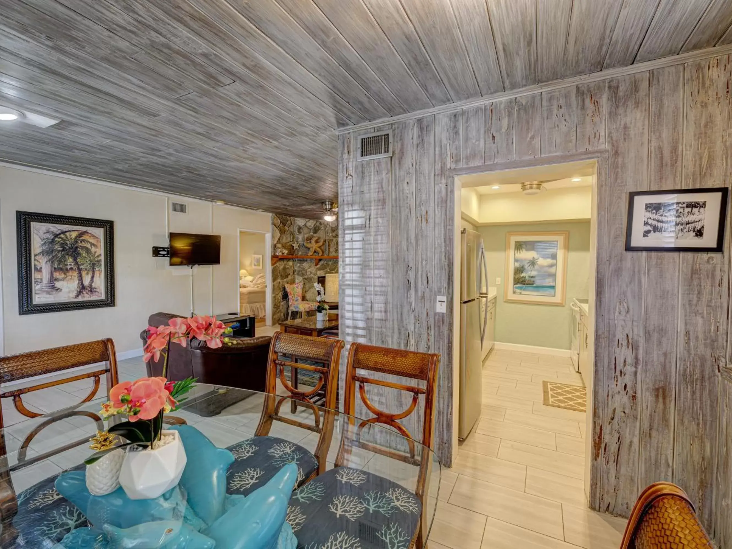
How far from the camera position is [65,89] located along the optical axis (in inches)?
84.0

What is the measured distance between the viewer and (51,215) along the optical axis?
4.25 metres

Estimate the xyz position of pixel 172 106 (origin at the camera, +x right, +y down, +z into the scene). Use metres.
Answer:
(-1.33, -1.16, 2.32)

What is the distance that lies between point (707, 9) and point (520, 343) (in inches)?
179

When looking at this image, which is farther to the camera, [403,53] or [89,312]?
[89,312]

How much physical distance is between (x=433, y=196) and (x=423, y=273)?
55cm

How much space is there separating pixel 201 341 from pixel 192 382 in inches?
76.5

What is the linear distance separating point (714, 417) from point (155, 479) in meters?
2.42

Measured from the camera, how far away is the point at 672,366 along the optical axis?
64.8 inches

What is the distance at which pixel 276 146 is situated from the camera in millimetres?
3093

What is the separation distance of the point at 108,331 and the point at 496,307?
19.0 ft

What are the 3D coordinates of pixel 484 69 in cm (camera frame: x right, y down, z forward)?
(65, -112, 175)

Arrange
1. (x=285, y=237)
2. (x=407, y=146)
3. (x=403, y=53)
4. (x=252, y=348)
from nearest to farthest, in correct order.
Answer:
(x=403, y=53), (x=407, y=146), (x=252, y=348), (x=285, y=237)

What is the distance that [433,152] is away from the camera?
2240mm

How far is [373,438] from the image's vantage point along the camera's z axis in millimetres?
1568

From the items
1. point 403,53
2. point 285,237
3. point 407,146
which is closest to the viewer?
point 403,53

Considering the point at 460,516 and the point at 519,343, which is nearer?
the point at 460,516

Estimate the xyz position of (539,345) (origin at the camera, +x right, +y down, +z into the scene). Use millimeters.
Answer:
(2710, 1102, 4942)

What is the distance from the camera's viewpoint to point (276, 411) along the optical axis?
1875 mm

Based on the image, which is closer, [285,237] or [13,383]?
[13,383]

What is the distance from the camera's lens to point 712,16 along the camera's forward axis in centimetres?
131

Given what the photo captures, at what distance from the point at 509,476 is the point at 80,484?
89.3 inches

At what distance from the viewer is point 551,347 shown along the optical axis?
484 centimetres
